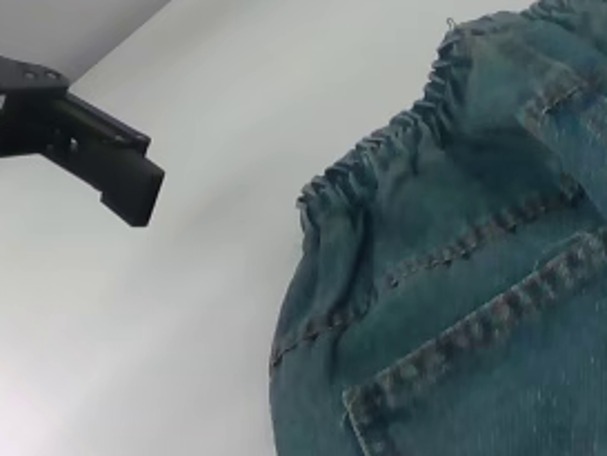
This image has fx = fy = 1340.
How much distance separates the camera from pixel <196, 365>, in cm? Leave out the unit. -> 52.0
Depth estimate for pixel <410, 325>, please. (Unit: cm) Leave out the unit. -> 45.2
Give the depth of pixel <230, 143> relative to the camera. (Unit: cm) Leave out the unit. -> 64.7
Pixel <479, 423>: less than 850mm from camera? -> yes
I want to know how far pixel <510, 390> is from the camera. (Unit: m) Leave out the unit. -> 0.406
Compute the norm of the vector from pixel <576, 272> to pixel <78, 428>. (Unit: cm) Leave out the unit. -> 21.9
